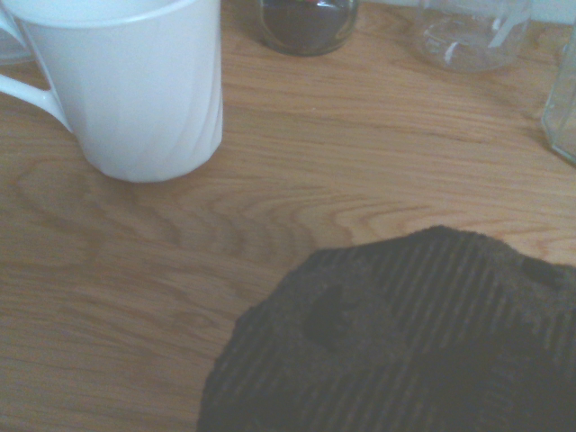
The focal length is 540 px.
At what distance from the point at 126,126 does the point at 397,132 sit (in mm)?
130

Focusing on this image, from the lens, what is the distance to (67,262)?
223 mm

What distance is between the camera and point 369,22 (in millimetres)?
345

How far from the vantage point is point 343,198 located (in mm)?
243

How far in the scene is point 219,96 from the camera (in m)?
0.241

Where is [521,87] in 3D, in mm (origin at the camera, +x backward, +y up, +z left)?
(-294, 66, -124)

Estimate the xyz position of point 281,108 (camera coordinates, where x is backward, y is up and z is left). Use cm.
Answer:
(-28.8, 5.4, 0.4)

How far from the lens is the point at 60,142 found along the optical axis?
272 mm

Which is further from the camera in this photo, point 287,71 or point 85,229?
point 287,71

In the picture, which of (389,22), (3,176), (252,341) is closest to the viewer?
(252,341)

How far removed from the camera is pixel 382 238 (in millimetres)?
227

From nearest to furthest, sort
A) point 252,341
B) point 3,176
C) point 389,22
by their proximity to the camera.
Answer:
point 252,341, point 3,176, point 389,22

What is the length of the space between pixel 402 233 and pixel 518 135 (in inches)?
3.51

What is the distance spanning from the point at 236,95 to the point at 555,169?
0.163 m

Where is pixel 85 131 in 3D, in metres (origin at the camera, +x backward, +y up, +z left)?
(-0.228, 0.033, 0.084)

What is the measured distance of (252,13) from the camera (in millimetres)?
356

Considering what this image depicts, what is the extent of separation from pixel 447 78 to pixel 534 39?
69mm

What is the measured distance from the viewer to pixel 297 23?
1.009ft

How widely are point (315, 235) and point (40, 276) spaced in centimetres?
11.1

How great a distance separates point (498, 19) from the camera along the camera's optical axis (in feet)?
0.934

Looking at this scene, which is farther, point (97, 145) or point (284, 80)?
point (284, 80)

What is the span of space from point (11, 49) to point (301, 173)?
19.2cm

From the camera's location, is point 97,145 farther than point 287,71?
No
